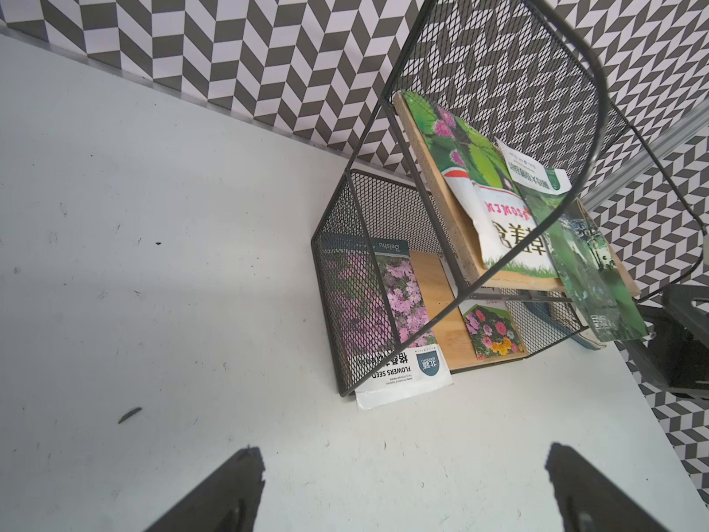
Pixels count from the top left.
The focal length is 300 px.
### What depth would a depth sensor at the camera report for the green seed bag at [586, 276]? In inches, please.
8.8 in

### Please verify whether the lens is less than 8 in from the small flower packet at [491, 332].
no

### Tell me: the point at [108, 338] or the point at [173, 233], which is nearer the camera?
the point at [108, 338]

